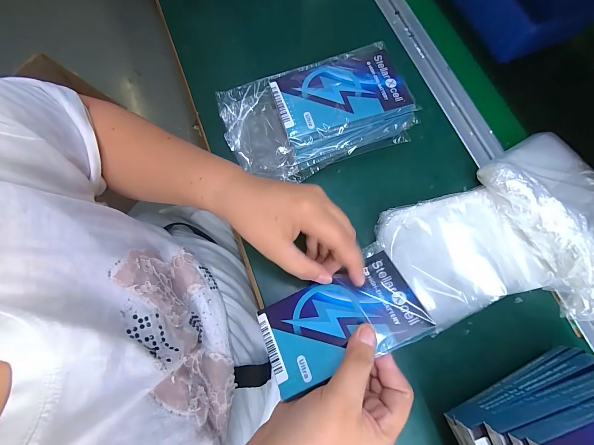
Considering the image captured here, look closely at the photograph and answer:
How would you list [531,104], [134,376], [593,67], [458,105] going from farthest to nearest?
[531,104] > [593,67] > [458,105] > [134,376]

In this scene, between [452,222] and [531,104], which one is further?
[531,104]

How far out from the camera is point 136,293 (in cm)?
21.6

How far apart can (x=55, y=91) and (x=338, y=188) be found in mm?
285

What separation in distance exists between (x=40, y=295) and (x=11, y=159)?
0.294 feet

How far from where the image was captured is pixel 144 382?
0.18 meters

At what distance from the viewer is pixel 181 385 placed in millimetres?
218

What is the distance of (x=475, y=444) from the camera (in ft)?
0.69

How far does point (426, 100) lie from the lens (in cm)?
37.6

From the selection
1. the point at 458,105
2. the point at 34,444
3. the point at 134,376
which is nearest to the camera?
the point at 34,444

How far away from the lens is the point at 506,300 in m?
0.31

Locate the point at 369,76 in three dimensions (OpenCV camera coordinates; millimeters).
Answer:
(76, -153, 304)

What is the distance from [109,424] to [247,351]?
195 millimetres

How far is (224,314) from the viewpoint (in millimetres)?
324

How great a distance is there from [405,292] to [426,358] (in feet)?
0.32

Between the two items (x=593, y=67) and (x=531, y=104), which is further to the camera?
(x=531, y=104)

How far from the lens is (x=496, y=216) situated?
312mm

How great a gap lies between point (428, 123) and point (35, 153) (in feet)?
1.28

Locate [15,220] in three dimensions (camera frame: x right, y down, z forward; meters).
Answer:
(-0.160, -0.001, 0.166)

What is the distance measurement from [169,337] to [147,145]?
17.4 cm

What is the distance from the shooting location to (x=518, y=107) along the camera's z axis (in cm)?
61.3

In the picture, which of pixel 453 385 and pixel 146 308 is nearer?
pixel 146 308

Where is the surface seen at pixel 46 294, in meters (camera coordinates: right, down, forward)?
(-0.146, 0.042, 0.169)
